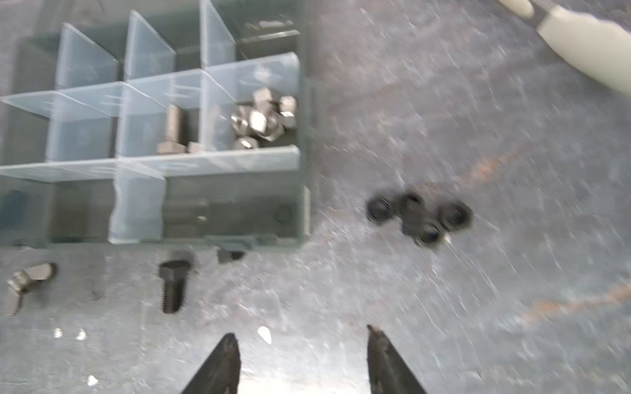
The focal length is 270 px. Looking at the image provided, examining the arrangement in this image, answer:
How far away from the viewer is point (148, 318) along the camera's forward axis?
0.815 feet

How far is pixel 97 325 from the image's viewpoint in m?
0.26

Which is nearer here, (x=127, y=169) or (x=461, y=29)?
(x=127, y=169)

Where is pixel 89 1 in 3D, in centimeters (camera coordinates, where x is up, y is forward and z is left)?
(22.3, 31.5, 27.6)

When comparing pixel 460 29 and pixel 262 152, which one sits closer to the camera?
pixel 262 152

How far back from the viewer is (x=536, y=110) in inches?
8.57

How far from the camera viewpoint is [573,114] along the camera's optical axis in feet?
0.70

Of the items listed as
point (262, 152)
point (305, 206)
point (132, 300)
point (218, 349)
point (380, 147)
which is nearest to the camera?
point (218, 349)

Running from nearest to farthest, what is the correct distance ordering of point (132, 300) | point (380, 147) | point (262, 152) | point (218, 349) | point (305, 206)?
point (218, 349), point (262, 152), point (305, 206), point (380, 147), point (132, 300)

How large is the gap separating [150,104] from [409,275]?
26.1cm

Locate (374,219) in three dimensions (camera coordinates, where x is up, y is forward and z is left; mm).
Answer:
(-16, 216, -45)

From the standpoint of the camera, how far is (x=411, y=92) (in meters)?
0.24

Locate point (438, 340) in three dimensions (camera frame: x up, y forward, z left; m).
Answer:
(-0.099, 0.208, -0.090)

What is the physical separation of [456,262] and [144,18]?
0.32 m

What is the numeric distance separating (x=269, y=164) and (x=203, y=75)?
0.264 feet

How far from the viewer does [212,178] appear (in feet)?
0.83

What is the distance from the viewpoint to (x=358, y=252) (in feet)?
0.74

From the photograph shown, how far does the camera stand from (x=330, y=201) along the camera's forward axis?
234 mm

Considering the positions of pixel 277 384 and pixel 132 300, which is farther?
pixel 132 300

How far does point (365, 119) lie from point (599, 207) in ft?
0.57

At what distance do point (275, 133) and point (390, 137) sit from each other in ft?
0.32

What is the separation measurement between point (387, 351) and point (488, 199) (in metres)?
0.18

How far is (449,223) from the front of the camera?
0.679 ft
